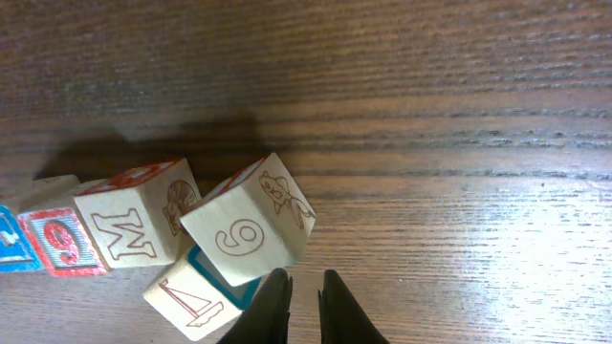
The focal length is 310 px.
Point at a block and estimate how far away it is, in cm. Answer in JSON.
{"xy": [250, 223], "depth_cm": 9.2}
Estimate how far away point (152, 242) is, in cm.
10.5
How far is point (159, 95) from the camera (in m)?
0.118
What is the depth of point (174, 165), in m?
0.116
